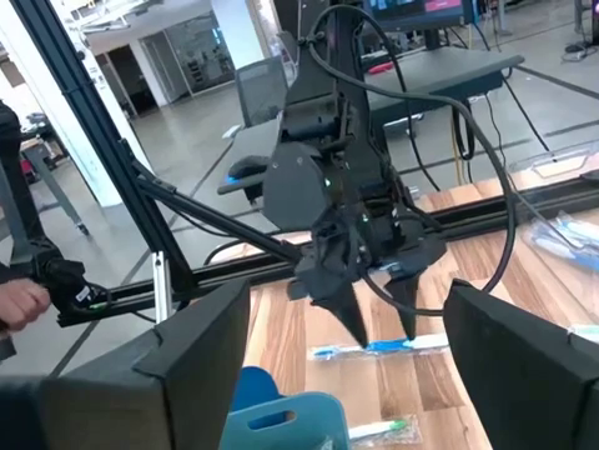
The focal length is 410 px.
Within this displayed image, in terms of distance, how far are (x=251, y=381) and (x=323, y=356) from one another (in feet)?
0.314

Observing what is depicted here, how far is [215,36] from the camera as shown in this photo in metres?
5.049

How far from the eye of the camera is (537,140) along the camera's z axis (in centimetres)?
270.6

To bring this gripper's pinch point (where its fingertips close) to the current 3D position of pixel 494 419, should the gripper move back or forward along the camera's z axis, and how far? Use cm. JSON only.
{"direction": "back", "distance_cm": 2.8}

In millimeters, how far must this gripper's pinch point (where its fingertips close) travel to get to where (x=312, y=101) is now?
340

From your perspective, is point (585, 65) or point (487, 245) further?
point (585, 65)

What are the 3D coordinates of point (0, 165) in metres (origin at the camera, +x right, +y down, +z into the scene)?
(-0.504, -0.100, 0.690)

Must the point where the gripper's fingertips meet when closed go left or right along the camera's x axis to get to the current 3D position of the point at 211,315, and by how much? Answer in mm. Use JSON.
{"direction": "left", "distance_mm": 31}

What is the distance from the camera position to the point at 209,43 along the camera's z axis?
16.652 feet

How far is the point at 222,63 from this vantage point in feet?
16.986

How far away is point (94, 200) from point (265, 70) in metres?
2.830

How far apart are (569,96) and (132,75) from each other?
4.795m

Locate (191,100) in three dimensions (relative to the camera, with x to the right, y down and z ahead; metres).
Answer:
(-1.425, -1.644, 5.388)

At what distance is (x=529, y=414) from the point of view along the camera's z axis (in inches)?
2.75

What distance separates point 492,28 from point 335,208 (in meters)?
6.158

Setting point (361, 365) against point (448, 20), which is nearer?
point (361, 365)

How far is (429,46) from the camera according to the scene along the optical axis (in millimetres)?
1368

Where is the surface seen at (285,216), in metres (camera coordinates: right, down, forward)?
(-0.013, -0.007, 0.362)

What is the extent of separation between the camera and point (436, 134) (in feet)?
10.612

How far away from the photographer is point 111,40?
4.937 meters

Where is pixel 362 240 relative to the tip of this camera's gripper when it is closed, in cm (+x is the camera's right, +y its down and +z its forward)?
(4.9, -0.3, 29.1)

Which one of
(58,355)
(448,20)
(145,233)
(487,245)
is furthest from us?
(58,355)

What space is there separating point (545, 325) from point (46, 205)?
16.740ft

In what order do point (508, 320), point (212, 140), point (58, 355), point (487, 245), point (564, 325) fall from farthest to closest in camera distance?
point (212, 140) → point (58, 355) → point (487, 245) → point (564, 325) → point (508, 320)

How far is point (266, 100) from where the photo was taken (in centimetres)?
294.7

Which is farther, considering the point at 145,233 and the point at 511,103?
the point at 511,103

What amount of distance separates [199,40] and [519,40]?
4.060 m
